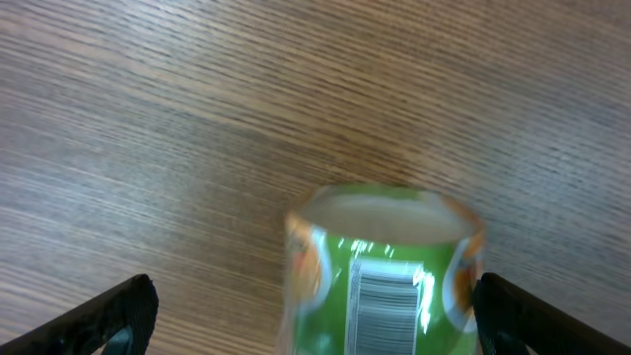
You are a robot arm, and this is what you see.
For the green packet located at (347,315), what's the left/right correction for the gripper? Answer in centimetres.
1.0 cm to the right
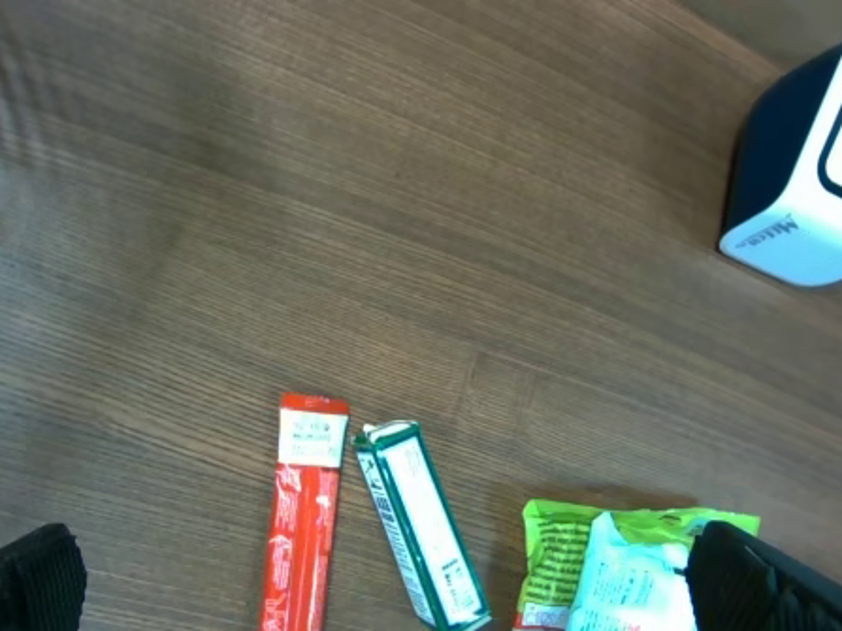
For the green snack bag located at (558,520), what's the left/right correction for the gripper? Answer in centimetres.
8.5 cm to the right
